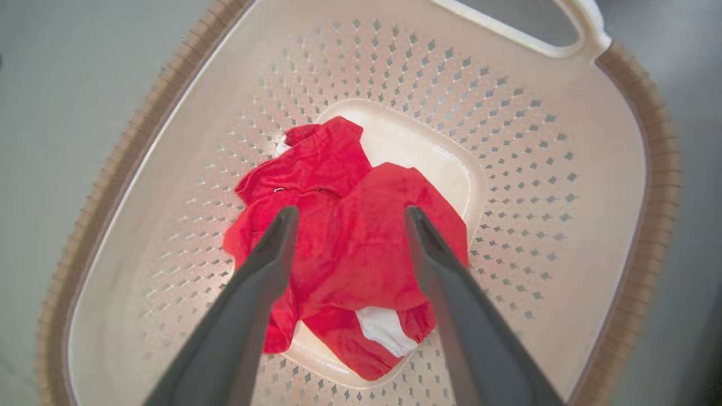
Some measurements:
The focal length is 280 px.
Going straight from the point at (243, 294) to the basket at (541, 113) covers 19.5 cm.
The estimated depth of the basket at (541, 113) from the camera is 17.4 cm.
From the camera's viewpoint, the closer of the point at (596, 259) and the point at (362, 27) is the point at (596, 259).
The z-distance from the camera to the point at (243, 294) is 6.7 cm.
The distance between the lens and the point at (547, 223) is 16.8 cm.
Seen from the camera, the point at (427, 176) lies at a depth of 26.5 cm.
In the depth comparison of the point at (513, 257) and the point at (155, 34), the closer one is the point at (513, 257).
